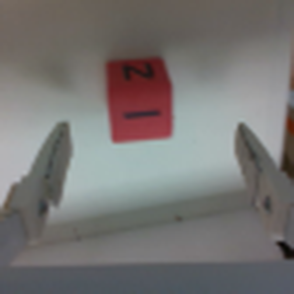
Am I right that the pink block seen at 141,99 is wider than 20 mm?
Yes

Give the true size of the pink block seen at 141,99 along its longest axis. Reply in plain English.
At full length, the pink block seen at 141,99 measures close to 43 mm.

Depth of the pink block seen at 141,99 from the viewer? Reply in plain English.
The pink block seen at 141,99 is at a depth of 188 mm.

